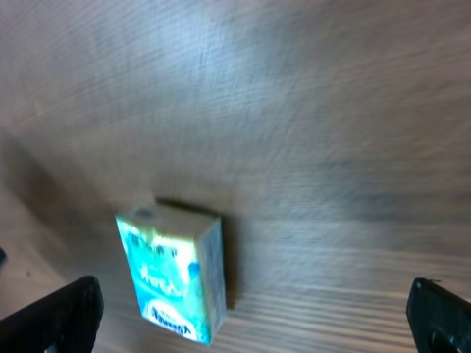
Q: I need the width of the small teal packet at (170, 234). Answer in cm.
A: 5.0 cm
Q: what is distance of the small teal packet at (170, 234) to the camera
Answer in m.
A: 0.149 m
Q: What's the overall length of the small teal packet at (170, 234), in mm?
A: 71 mm
